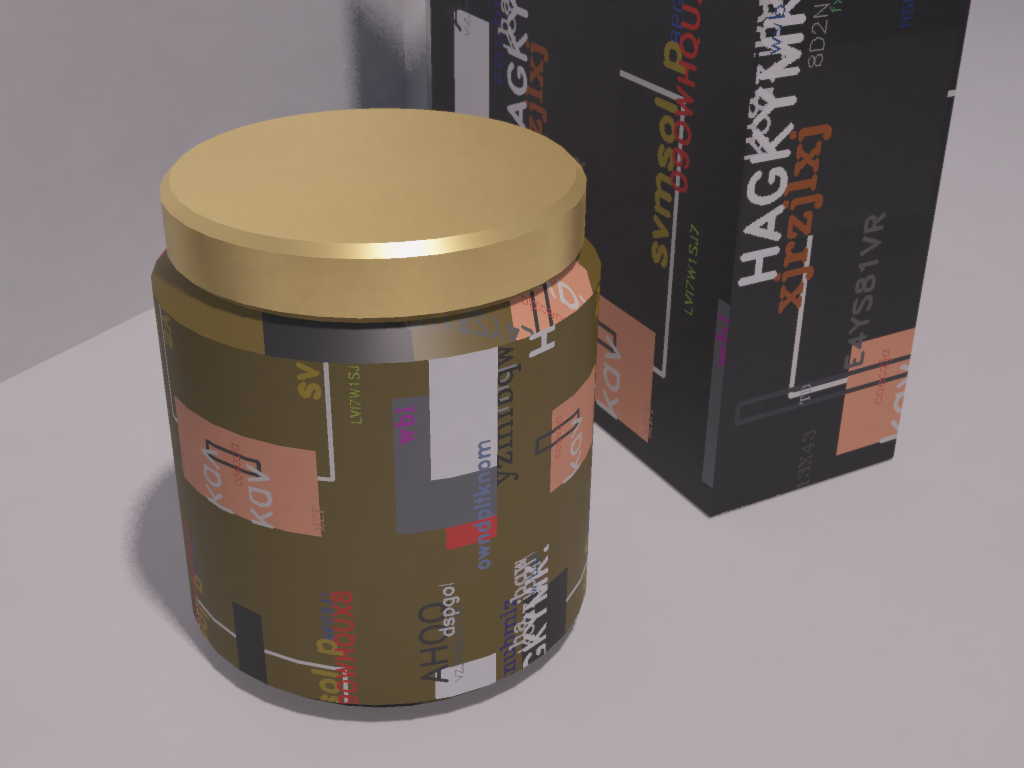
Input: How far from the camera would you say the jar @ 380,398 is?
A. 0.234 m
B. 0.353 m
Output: A
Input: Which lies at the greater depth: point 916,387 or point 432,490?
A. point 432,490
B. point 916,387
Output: B
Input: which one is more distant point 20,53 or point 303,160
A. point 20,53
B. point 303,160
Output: A
